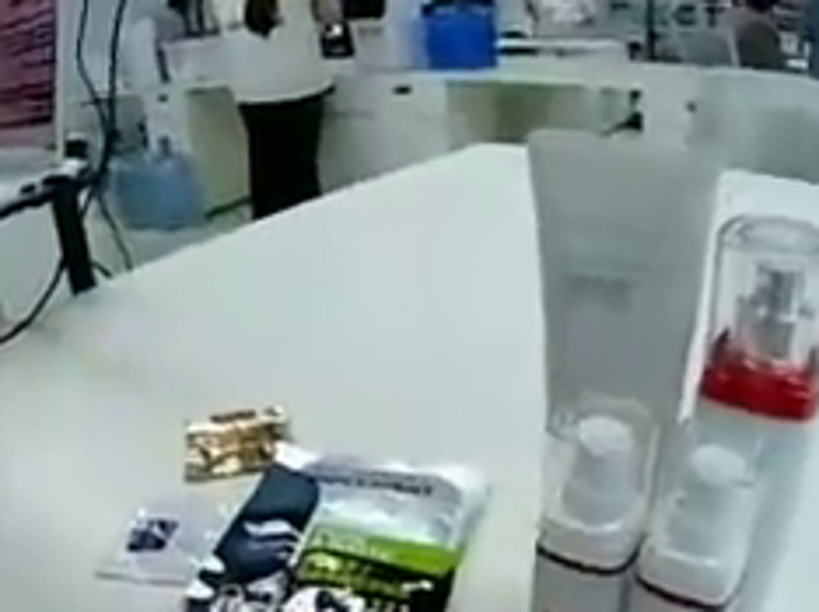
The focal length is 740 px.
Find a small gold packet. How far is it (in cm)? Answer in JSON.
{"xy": [232, 445], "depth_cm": 42.7}
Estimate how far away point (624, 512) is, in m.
0.190
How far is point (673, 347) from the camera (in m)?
0.211
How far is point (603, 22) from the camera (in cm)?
449.6
